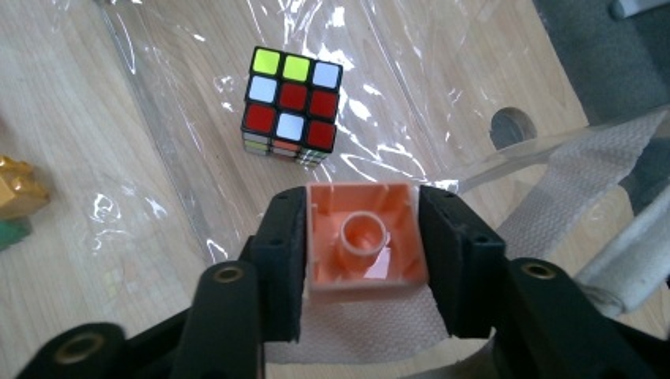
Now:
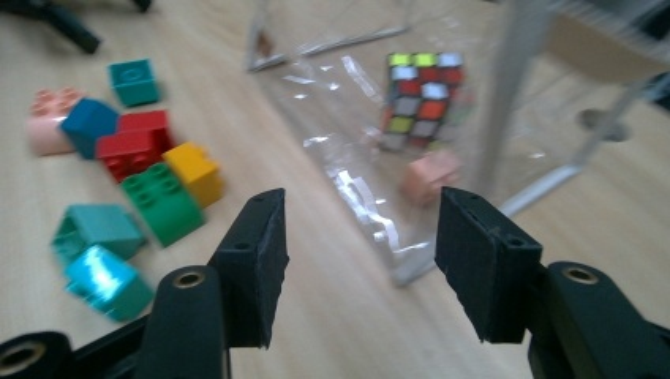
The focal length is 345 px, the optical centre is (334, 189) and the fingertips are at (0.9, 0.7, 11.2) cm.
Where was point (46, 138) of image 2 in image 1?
out of view
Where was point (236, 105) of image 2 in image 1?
[77, 70]
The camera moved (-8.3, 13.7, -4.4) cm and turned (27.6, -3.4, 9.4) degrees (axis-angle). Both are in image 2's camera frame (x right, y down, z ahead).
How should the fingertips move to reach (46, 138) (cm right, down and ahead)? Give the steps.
Match in image 1: out of view, so can't triangulate
Depth ≈ 24.0 cm
Right of the camera ≈ -20.2 cm
Down from the camera ≈ -3.6 cm
Offset = (right, down, depth) − fingertips = (-20.2, -3.6, 24.0) − (0.9, 0.7, 11.2) = (-21.1, -4.3, 12.8) cm
Would the fingertips close on that exact spot? no
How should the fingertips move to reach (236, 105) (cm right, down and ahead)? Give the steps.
Match in image 1: (77, 70)
Lens distortion: small
Corrected for the turn = (77, 70) rotated by (-27.6, 3.4, -9.4) degrees = (110, 281)
Shift in y = 281 − 105 = 176 px
Pixels from centre = 281 − 189 = 92 px
Depth = (focal length × move down − pixels from centre × move ahead) / shift = (345 × 13.7 − 92 × (-4.4)) / 176 = (4726.5 − (-404.8)) / 176 = 5131.3 / 176 = 29.2 cm
Right of the camera = (x − centre x) × depth / focal length = (236 − 334) × 29.2 / 345 = -8.3 cm
Down from the camera = (y − centre y) × depth / focal length = (105 − 189) × 29.2 / 345 = -7.1 cm
Offset = (right, down, depth) − fingertips = (-8.3, -7.1, 29.2) − (0.9, 0.7, 11.2) = (-9.2, -7.8, 18.0) cm
Would the fingertips close on that exact spot? no
